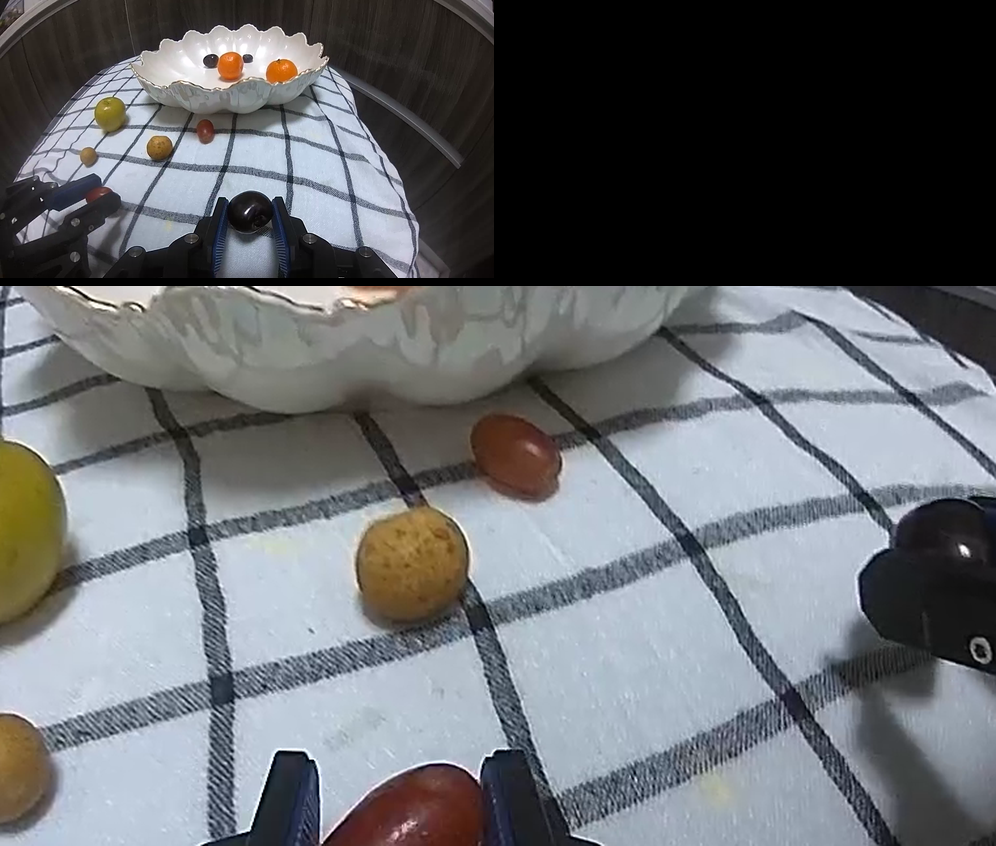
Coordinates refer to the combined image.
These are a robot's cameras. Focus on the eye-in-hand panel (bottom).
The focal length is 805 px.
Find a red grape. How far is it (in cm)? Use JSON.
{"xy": [516, 454], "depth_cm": 21.1}
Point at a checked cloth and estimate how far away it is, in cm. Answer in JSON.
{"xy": [670, 598], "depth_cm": 18.4}
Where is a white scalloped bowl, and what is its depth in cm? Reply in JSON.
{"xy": [409, 336], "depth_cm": 18.6}
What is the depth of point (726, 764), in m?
0.15
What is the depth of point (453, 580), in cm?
17.8
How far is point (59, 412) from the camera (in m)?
0.27
